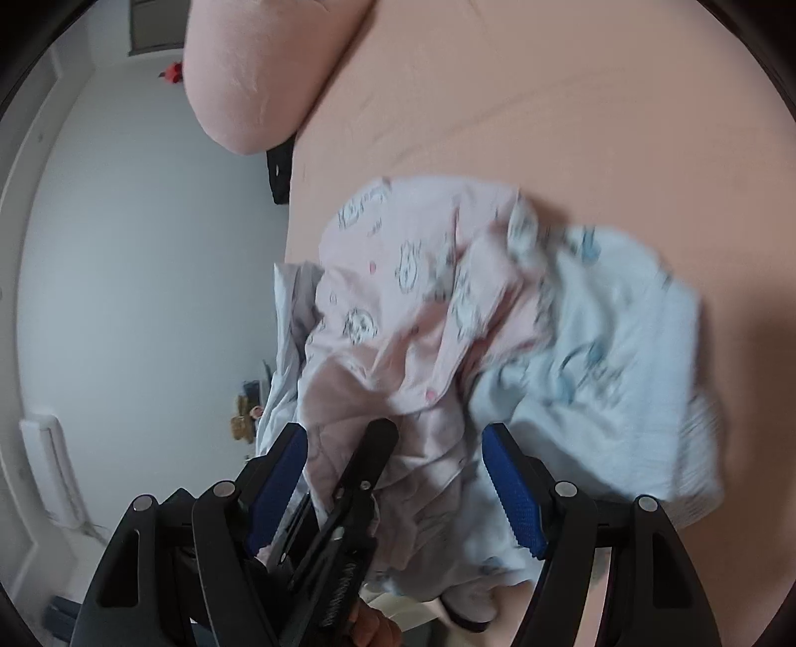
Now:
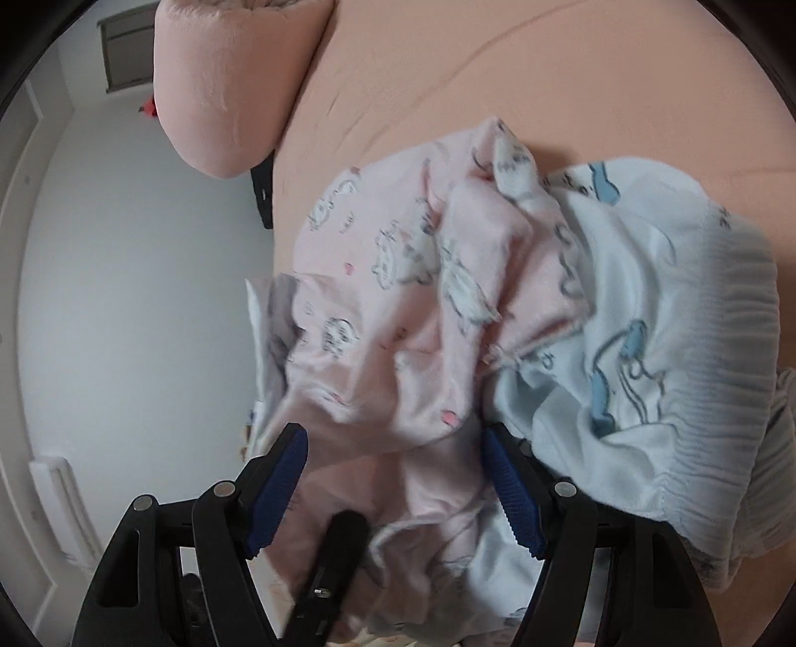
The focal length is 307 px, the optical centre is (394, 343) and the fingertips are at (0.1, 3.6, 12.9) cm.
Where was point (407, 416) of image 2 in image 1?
[404, 389]
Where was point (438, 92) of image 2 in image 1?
[470, 130]
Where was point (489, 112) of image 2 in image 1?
[511, 162]
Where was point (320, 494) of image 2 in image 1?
[332, 445]
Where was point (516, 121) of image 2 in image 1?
[531, 174]
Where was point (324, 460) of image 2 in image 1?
[341, 414]
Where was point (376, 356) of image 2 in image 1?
[394, 344]
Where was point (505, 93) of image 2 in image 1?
[527, 148]
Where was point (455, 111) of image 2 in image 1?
[482, 152]
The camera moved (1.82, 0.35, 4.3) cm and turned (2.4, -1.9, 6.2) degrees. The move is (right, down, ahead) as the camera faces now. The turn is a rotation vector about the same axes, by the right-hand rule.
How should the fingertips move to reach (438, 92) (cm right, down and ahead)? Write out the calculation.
In image 1: (470, 130)
Lens distortion: too large to triangulate
Depth ≈ 15.2 cm
Right of the camera ≈ 2.9 cm
Down from the camera ≈ -16.8 cm
Offset = (right, down, depth) - fingertips = (2.9, -16.8, 15.2) - (0.1, 3.6, 12.9) = (2.8, -20.4, 2.3) cm
Between the fingers? no
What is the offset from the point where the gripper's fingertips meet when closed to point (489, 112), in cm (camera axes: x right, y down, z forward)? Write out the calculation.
In image 1: (511, 162)
Lens distortion: too large to triangulate
Depth ≈ 12.2 cm
Right of the camera ≈ 5.0 cm
Down from the camera ≈ -12.2 cm
Offset = (right, down, depth) - fingertips = (5.0, -12.2, 12.2) - (0.1, 3.6, 12.9) = (4.9, -15.8, -0.7) cm
Between the fingers? no
